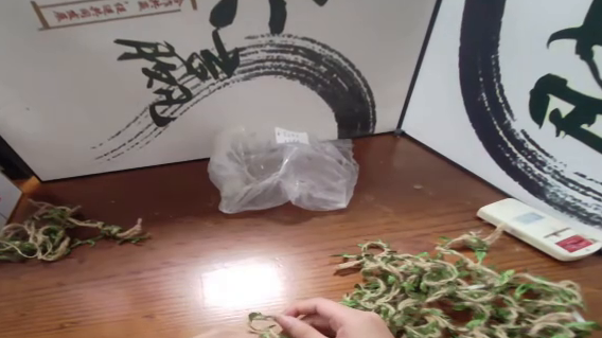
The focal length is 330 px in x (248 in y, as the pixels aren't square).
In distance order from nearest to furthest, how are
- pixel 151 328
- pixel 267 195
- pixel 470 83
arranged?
1. pixel 151 328
2. pixel 267 195
3. pixel 470 83

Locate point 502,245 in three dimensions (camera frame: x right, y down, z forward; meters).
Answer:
(0.242, 0.126, 0.430)

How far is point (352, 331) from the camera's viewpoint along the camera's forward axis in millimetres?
216

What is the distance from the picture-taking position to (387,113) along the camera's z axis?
0.70 m

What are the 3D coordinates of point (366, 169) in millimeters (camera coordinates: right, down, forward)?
(106, 6, 614)

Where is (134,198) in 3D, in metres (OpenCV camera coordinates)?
(-0.300, 0.064, 0.576)

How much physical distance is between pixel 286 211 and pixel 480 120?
31.6cm

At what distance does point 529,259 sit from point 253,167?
388 millimetres

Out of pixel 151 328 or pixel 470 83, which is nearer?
pixel 151 328

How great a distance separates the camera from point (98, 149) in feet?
1.90

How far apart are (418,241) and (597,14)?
31.3 centimetres

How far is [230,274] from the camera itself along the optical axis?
0.36 metres

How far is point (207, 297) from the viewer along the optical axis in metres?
0.33

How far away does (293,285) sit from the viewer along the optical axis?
0.35 m

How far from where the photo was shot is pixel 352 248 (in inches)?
16.30

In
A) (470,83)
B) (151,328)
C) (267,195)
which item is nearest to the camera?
(151,328)

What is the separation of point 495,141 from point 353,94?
0.810ft

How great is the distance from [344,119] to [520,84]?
10.33 inches

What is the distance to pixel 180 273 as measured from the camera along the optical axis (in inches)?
14.39

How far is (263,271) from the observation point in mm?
368

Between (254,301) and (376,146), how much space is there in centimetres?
47.7
